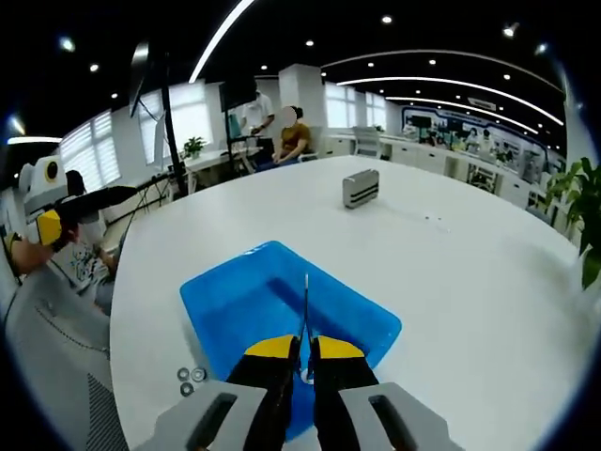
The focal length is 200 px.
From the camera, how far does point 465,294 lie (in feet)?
0.610

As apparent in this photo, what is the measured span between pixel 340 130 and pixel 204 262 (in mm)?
5424

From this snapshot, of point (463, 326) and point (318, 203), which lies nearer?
point (463, 326)

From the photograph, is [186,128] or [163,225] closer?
[163,225]

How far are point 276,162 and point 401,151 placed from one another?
5.095 ft

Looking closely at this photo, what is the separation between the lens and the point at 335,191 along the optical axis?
52.1cm

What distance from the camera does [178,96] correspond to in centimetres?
251.3

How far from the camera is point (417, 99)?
13.539 ft

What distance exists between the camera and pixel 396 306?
0.194m

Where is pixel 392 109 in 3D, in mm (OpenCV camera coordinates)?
(3068, -4476, 5169)

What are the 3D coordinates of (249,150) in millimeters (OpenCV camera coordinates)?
(-575, -966, 1925)

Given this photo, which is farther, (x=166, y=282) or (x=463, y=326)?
(x=166, y=282)

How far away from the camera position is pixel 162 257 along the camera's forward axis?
30.5 cm

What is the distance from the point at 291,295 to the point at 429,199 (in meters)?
0.465

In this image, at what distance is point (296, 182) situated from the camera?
0.613m

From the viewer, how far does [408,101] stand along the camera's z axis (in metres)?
4.623

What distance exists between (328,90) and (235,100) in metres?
3.793

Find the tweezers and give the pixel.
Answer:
(306, 287)
